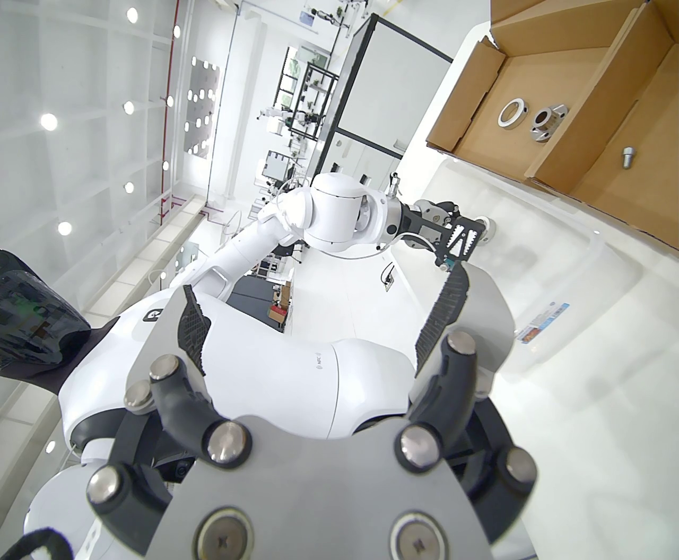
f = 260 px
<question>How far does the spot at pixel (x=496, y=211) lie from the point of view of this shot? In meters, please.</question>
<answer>0.413 meters</answer>
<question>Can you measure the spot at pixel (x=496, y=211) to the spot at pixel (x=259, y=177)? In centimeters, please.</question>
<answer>694.8 centimeters</answer>
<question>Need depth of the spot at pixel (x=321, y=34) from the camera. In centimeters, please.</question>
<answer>532.0 centimeters</answer>
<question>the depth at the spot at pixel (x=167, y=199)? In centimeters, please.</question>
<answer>679.2 centimeters</answer>
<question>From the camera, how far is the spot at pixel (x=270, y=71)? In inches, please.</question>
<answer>224.1 inches</answer>
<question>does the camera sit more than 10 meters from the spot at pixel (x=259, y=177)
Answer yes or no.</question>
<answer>No</answer>
